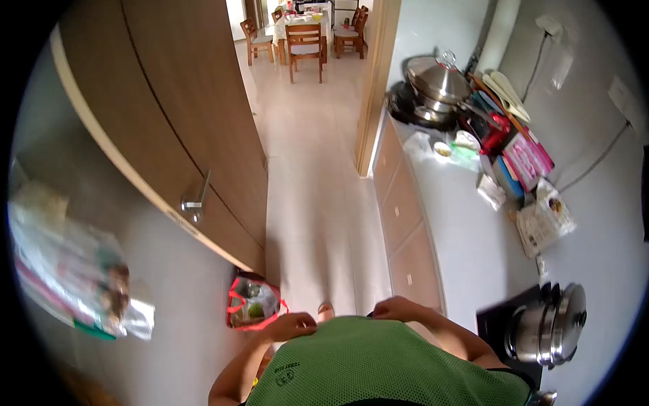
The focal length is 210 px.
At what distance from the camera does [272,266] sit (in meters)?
1.40

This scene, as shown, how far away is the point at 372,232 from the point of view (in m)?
1.52

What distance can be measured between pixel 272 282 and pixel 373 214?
900 millimetres

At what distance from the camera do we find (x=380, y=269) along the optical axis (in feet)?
4.59

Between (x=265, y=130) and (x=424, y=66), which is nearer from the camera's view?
(x=424, y=66)

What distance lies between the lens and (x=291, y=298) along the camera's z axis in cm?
129.3

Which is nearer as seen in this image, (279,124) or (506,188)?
(506,188)

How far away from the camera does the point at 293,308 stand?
1.23m

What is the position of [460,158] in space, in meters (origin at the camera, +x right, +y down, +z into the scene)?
(0.623, -0.201, 0.827)

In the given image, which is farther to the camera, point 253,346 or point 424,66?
point 424,66

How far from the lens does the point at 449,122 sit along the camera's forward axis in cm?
90.2

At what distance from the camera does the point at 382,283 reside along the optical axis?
1342 mm

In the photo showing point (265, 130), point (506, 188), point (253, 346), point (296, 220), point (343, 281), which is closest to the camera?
point (253, 346)

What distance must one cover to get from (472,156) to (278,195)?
1371 mm

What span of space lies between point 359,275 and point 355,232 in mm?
309

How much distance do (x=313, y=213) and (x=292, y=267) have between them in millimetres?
438

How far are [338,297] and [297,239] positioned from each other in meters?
0.49

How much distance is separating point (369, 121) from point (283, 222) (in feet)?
3.01

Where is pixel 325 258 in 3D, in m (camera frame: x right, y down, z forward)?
(0.007, 0.374, 1.417)

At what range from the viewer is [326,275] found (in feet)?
4.49

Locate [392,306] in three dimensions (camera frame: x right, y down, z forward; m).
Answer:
(0.155, 0.243, 0.439)

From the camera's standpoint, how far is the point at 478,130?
91.8 centimetres

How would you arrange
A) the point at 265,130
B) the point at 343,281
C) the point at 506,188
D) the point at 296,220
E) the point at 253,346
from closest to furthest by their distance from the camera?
1. the point at 253,346
2. the point at 506,188
3. the point at 343,281
4. the point at 296,220
5. the point at 265,130
